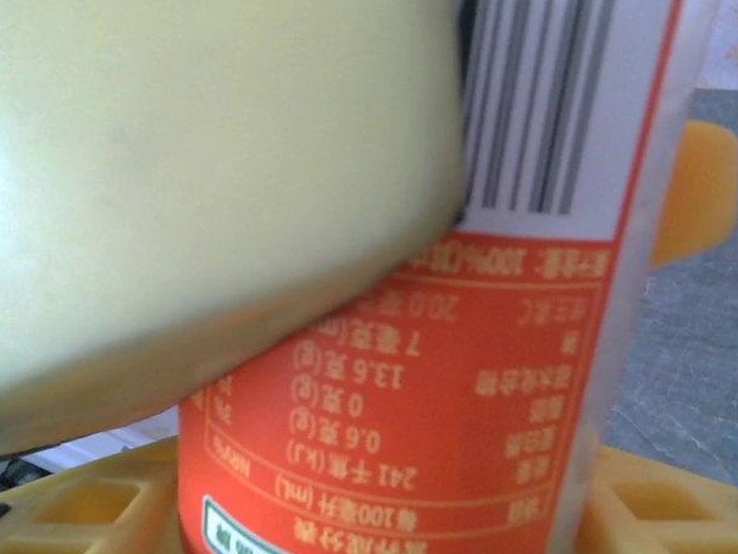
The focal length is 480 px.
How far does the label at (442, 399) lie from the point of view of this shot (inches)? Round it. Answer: ~2 in
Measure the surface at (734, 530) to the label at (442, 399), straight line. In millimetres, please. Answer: ~44 mm
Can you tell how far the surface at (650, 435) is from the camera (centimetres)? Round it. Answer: ~38 cm
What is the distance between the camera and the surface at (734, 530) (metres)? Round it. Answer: ~0.06 m
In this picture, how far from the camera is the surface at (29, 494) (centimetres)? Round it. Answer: ~7 cm
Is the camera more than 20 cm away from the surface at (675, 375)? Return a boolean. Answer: true
